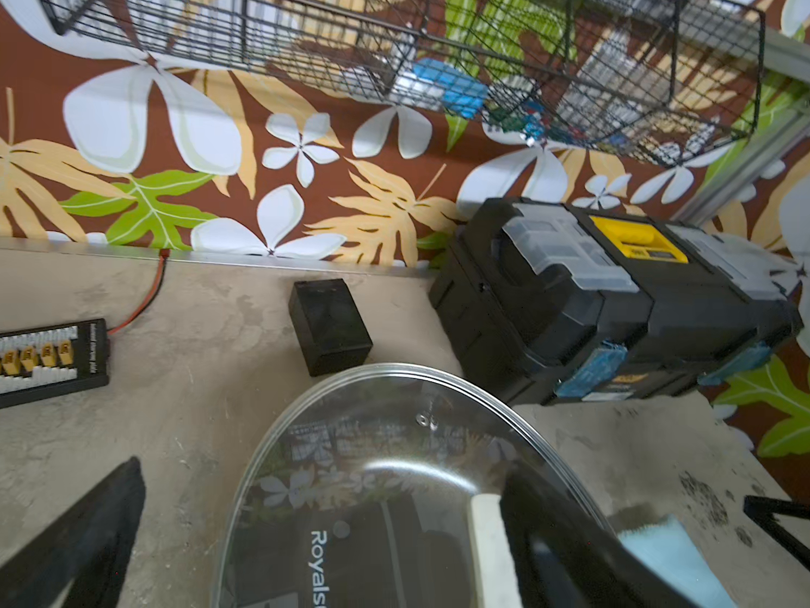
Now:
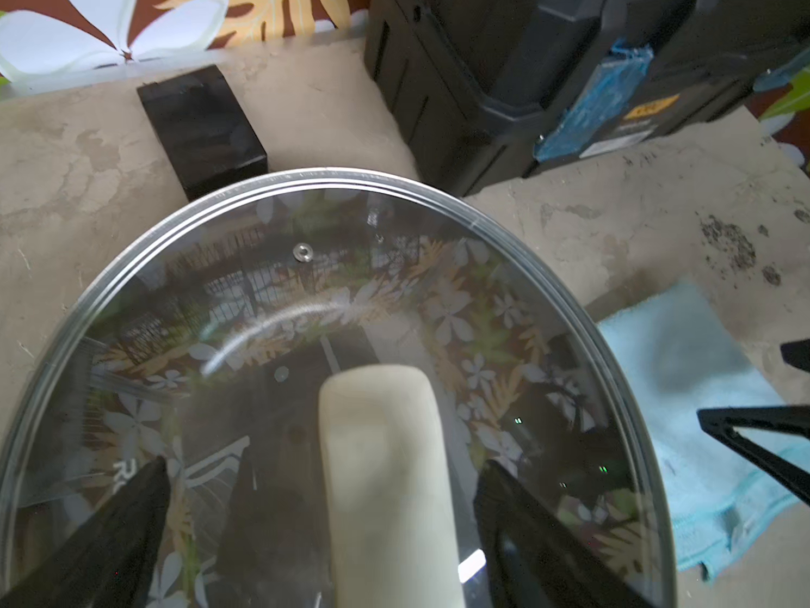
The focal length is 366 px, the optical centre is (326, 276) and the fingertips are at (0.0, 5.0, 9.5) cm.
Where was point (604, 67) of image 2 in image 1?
[599, 350]
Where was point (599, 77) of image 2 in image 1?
[596, 354]
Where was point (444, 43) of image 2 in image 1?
[499, 309]
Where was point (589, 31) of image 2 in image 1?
[590, 330]
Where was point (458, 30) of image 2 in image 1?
[508, 305]
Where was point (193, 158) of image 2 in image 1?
[325, 334]
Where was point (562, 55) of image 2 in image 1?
[575, 338]
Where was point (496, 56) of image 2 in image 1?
[534, 327]
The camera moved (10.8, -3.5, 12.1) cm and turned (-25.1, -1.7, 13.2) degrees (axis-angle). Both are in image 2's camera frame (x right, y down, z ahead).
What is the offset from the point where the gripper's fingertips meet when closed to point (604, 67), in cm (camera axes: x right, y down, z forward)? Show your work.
Match in image 1: (599, 350)
Lens distortion: small, but non-square pixels can throw off triangulation
Estimated depth ≈ 21.9 cm
Right of the camera ≈ 16.7 cm
Down from the camera ≈ -11.7 cm
Offset = (right, down, depth) - fingertips = (16.7, -11.7, 21.9) - (0.0, 5.0, 9.5) = (16.7, -16.7, 12.4) cm
Between the fingers? no
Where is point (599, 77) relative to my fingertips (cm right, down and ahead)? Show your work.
Match in image 1: (596, 354)
Lens distortion: small, but non-square pixels can throw off triangulation
Estimated depth ≈ 22.4 cm
Right of the camera ≈ 16.8 cm
Down from the camera ≈ -11.4 cm
Offset = (right, down, depth) - fingertips = (16.8, -11.4, 22.4) - (0.0, 5.0, 9.5) = (16.8, -16.4, 12.9) cm
Between the fingers? no
